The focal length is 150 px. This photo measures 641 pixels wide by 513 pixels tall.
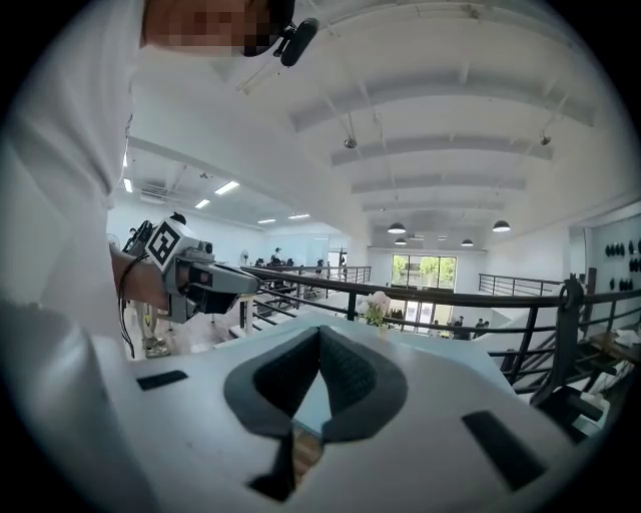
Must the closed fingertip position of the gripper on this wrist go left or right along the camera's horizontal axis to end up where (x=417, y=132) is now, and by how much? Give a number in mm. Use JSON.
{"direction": "right", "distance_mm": 1984}

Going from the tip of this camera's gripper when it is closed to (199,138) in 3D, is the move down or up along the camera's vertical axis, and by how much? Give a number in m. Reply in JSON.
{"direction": "up", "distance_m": 1.319}

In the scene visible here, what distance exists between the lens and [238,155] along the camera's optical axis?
5.341 feet

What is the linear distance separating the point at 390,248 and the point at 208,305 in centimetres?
759.2

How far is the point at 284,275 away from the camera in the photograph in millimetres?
1512

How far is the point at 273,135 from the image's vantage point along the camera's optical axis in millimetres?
2037

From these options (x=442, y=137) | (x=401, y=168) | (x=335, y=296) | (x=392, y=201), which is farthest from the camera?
(x=392, y=201)

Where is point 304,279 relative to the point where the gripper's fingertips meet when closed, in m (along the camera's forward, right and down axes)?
(1.271, -0.131, 0.191)

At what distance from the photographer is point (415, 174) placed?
3.628 meters

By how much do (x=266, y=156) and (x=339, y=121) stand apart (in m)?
1.556

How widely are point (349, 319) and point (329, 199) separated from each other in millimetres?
3276

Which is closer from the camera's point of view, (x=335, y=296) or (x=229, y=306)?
(x=229, y=306)

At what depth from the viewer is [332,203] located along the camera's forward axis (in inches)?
155.80

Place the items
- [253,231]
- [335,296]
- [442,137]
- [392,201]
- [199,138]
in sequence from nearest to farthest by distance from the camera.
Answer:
1. [199,138]
2. [442,137]
3. [335,296]
4. [392,201]
5. [253,231]

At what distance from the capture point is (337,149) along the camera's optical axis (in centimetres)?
319.5

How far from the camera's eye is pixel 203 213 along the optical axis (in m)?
5.129

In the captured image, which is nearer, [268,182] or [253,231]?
[268,182]

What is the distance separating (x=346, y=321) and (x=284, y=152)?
8.885 ft

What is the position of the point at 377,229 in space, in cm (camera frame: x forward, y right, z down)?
(712.6, 282.4, -112.7)

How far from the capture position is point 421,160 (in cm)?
300.0

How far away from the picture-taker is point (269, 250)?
7.224 m

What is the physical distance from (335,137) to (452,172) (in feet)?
10.864

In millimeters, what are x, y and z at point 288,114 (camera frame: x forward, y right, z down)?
(2135, -559, -2501)

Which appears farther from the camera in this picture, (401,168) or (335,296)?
(335,296)

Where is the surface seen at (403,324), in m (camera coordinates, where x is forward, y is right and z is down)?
(0.938, 0.594, 0.510)

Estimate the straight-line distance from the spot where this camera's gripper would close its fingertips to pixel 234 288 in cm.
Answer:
14.2

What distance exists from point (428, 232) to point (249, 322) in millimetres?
7533
